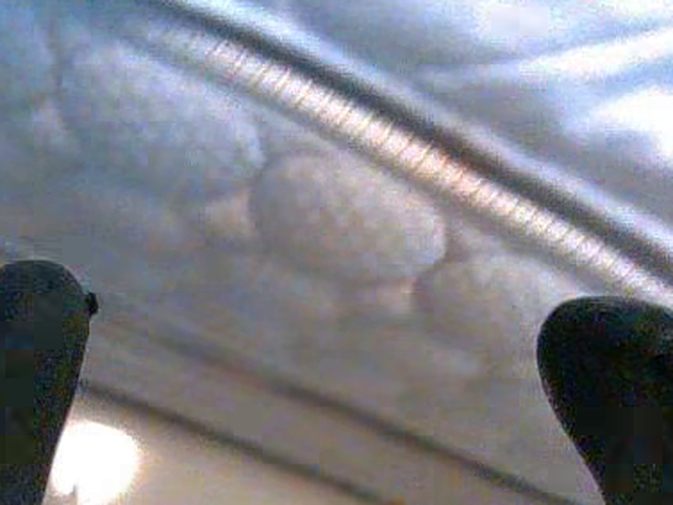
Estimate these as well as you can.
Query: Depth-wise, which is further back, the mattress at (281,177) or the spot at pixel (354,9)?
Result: the mattress at (281,177)
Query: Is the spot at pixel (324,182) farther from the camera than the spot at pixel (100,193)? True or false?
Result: false
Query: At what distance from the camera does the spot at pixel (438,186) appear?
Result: 9.5 inches
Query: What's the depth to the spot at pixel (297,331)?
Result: 14.5 inches
